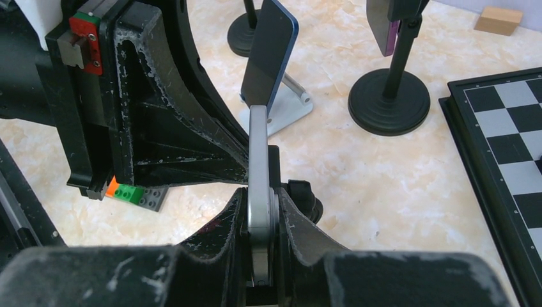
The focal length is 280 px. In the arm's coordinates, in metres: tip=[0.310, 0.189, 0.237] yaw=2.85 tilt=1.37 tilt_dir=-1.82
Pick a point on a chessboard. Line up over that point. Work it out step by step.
Chessboard: pixel (491, 109)
Where the gripper would land: (263, 193)
Offset right in the picture ~ 0.250 m
Offset up in the picture ~ 0.159 m
Picture right, in the arm's axes = (cos(yaw), sin(yaw)) = (cos(2.85), sin(2.85)) = (-0.958, 0.287)
Picture up, in the arm's axes = (-sin(yaw), cos(yaw)) = (-0.287, -0.958)
Move = offset right * picture right + offset up * picture up = 0.250 * (-0.958, 0.287) + 0.159 * (-0.287, -0.958) = (-0.285, -0.081) m
Goal = tip + move = (0.310, 0.189) + (-0.285, -0.081) = (0.025, 0.108) m
Length of the move = sqrt((-0.285)**2 + (-0.081)**2) = 0.296 m
Lined up before the move (within 0.02 m)? 0.296 >= 0.02, so no
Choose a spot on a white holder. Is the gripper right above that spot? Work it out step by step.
White holder: pixel (292, 105)
Where the gripper would land: (263, 193)
Offset right in the picture ~ 0.001 m
Offset up in the picture ~ 0.223 m
Picture right, in the arm's axes = (cos(yaw), sin(yaw)) = (cos(2.85), sin(2.85)) = (-0.958, 0.287)
Picture up, in the arm's axes = (-sin(yaw), cos(yaw)) = (-0.287, -0.958)
Move = offset right * picture right + offset up * picture up = 0.001 * (-0.958, 0.287) + 0.223 * (-0.287, -0.958) = (-0.065, -0.213) m
Goal = tip + move = (0.310, 0.189) + (-0.065, -0.213) = (0.245, -0.024) m
Length of the move = sqrt((-0.065)**2 + (-0.213)**2) = 0.223 m
Lined up (within 0.02 m)? 0.223 >= 0.02, so no
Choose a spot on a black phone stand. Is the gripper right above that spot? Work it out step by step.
Black phone stand: pixel (388, 98)
Where the gripper would land: (263, 193)
Offset right in the picture ~ 0.141 m
Offset up in the picture ~ 0.206 m
Picture right, in the arm's axes = (cos(yaw), sin(yaw)) = (cos(2.85), sin(2.85)) = (-0.958, 0.287)
Picture up, in the arm's axes = (-sin(yaw), cos(yaw)) = (-0.287, -0.958)
Move = offset right * picture right + offset up * picture up = 0.141 * (-0.958, 0.287) + 0.206 * (-0.287, -0.958) = (-0.194, -0.157) m
Goal = tip + move = (0.310, 0.189) + (-0.194, -0.157) = (0.116, 0.032) m
Length of the move = sqrt((-0.194)**2 + (-0.157)**2) = 0.250 m
Lined up (within 0.02 m)? 0.250 >= 0.02, so no
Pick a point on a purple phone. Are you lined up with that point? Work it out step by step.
Purple phone: pixel (385, 28)
Where the gripper would land: (263, 193)
Offset right in the picture ~ 0.104 m
Offset up in the picture ~ 0.174 m
Picture right, in the arm's axes = (cos(yaw), sin(yaw)) = (cos(2.85), sin(2.85)) = (-0.958, 0.287)
Picture up, in the arm's axes = (-sin(yaw), cos(yaw)) = (-0.287, -0.958)
Move = offset right * picture right + offset up * picture up = 0.104 * (-0.958, 0.287) + 0.174 * (-0.287, -0.958) = (-0.150, -0.137) m
Goal = tip + move = (0.310, 0.189) + (-0.150, -0.137) = (0.160, 0.052) m
Length of the move = sqrt((-0.150)**2 + (-0.137)**2) = 0.203 m
Lined up (within 0.02 m)? 0.203 >= 0.02, so no
